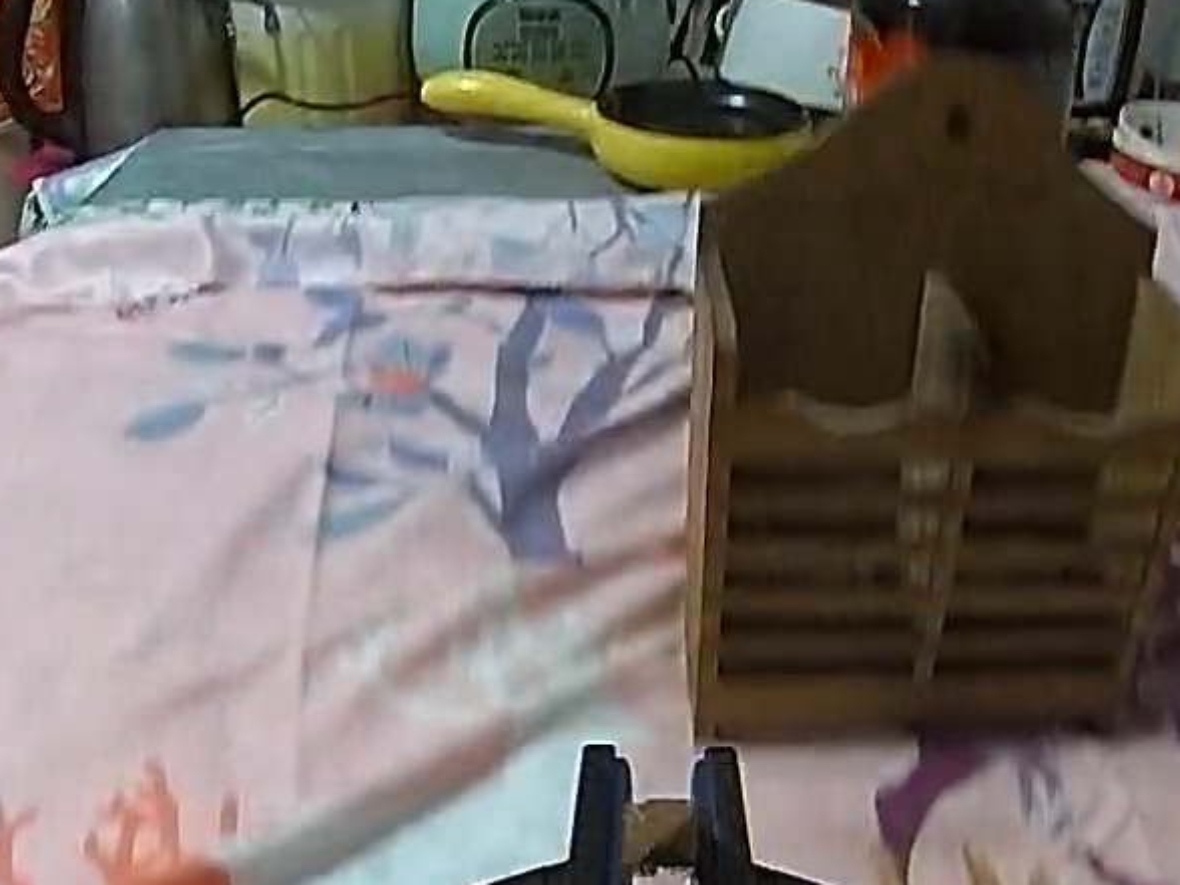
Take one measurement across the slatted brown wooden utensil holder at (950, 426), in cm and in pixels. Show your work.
Physical size ≈ 20.1 cm
Edges: (953, 61), (953, 721)
Size in the image = 721 - 61 = 660 px
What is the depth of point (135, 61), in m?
0.94
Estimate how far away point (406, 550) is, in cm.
44.6
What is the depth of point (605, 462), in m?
0.50
